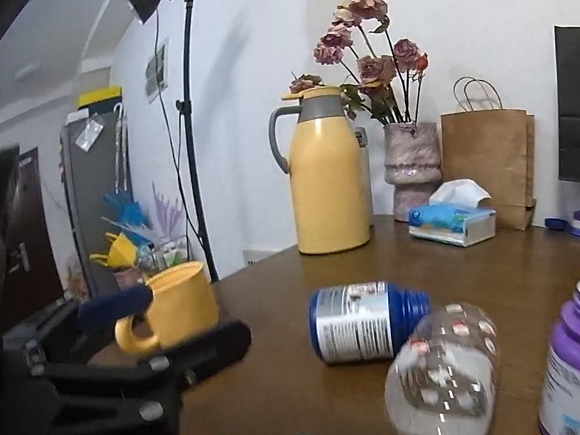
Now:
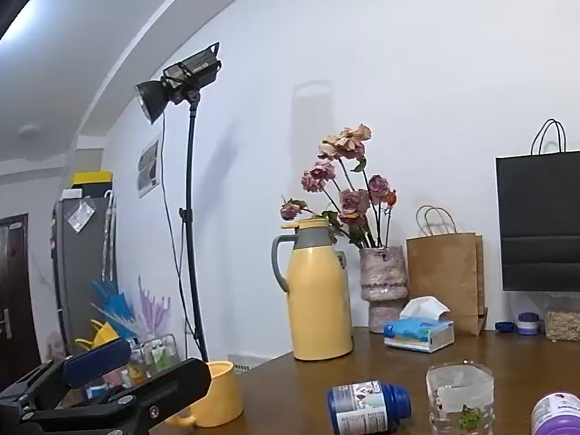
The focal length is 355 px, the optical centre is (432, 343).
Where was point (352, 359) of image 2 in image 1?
[370, 252]
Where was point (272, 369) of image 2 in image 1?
[271, 266]
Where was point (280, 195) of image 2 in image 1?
[291, 72]
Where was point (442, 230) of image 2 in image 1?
[485, 105]
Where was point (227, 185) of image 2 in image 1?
[237, 75]
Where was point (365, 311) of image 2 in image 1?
[389, 196]
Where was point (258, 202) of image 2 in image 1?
[270, 91]
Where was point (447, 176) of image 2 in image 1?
[492, 46]
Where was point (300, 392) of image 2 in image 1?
[293, 295]
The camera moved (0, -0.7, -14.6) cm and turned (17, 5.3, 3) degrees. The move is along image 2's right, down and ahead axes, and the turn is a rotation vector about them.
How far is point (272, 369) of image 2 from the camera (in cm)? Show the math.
Same point in image 1: (271, 266)
Lens distortion: too large to triangulate
Estimated depth ≈ 69.9 cm
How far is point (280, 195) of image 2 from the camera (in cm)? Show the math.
Same point in image 1: (291, 72)
Lens distortion: too large to triangulate
Estimated depth ≈ 111.5 cm
